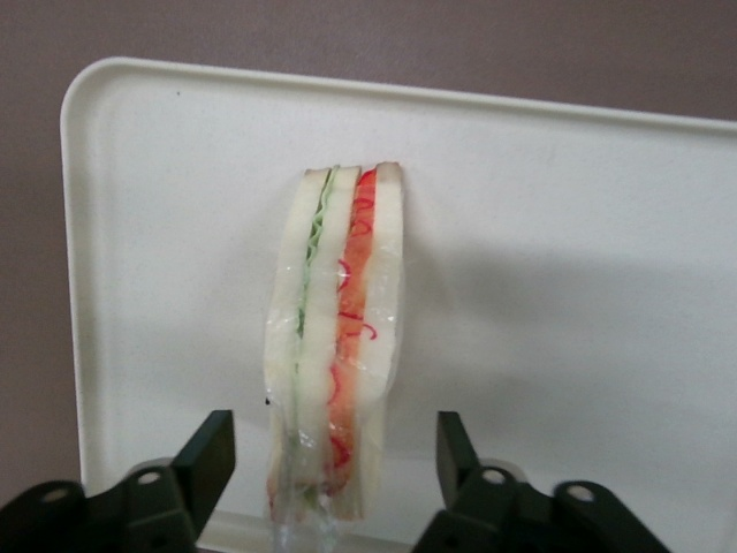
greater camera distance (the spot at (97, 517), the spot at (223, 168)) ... the spot at (223, 168)
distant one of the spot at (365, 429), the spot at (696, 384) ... the spot at (696, 384)
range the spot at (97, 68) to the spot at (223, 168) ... 7 cm
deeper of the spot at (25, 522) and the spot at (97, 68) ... the spot at (97, 68)
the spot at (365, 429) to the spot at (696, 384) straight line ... 17 cm
